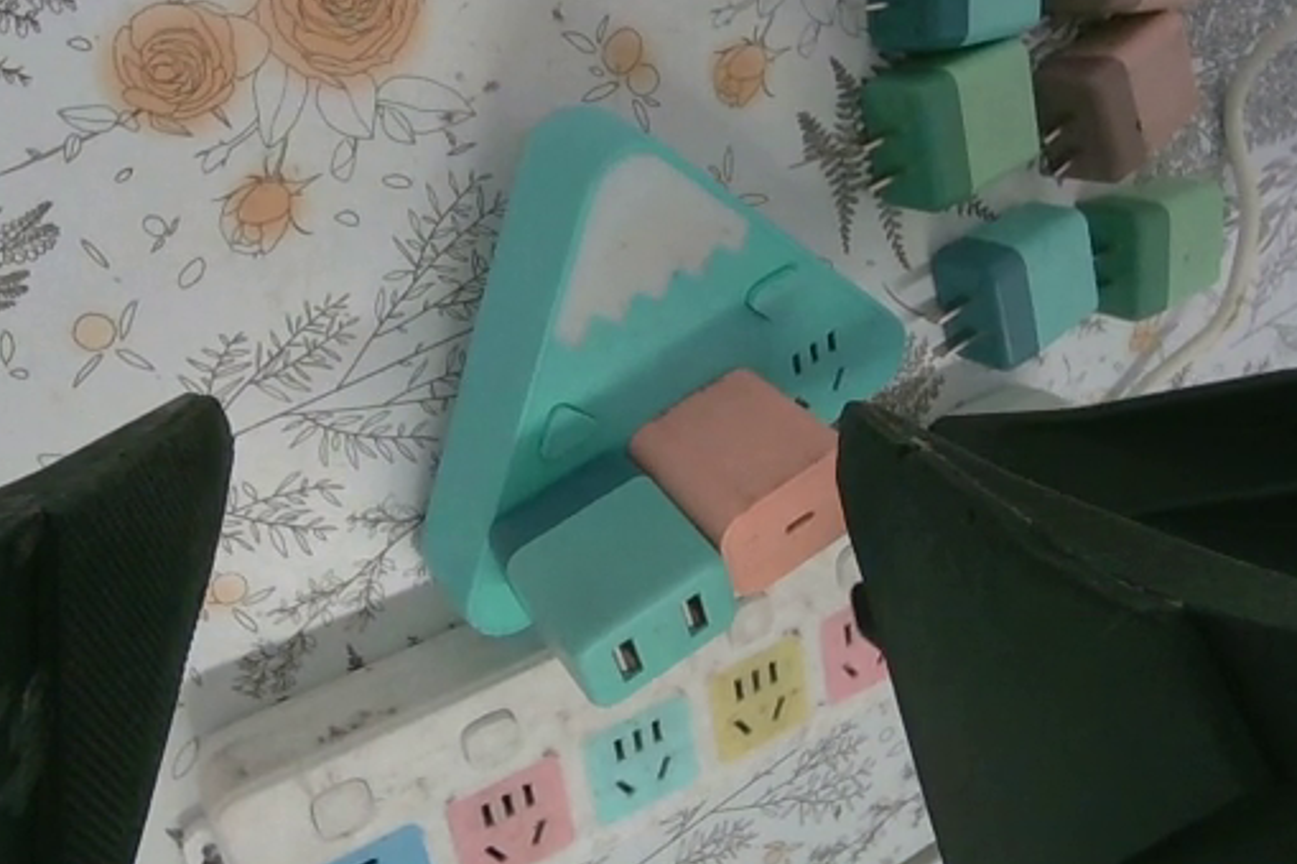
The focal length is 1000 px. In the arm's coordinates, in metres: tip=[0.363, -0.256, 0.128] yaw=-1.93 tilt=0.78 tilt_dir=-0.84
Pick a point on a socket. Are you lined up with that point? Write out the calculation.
Socket: at (582, 317)
Spot straight below the gripper: (342, 285)
Offset right in the image: about 0.045 m
Offset up in the image: about -0.003 m
Image right, in the arm's axes = (cos(yaw), sin(yaw)) = (cos(-1.93), sin(-1.93)) = (-0.352, -0.936)
Image up, in the arm's axes = (-sin(yaw), cos(yaw)) = (0.936, -0.352)
Move = offset right * image right + offset up * image up = 0.045 * (-0.352, -0.936) + (-0.003) * (0.936, -0.352) = (-0.019, -0.041) m
Goal = tip + move = (0.363, -0.256) + (-0.019, -0.041) = (0.344, -0.297) m
Distance to move = sqrt((-0.019)^2 + (-0.041)^2) = 0.045 m
Lined up (within 0.02 m)? 0.045 >= 0.02, so no
